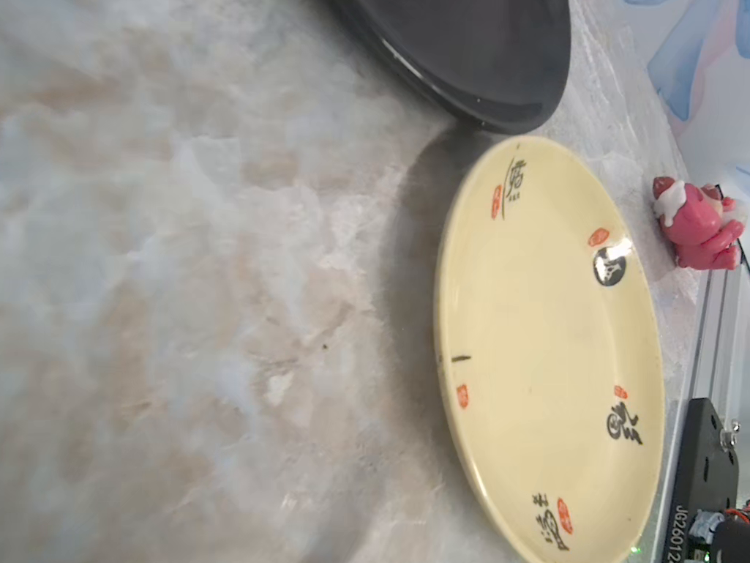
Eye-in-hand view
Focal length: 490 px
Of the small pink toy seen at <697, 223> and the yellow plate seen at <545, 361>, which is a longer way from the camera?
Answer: The small pink toy
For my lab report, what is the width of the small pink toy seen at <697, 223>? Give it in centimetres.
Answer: 5.3 cm
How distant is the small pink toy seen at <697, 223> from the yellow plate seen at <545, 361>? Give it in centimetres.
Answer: 16.2 cm
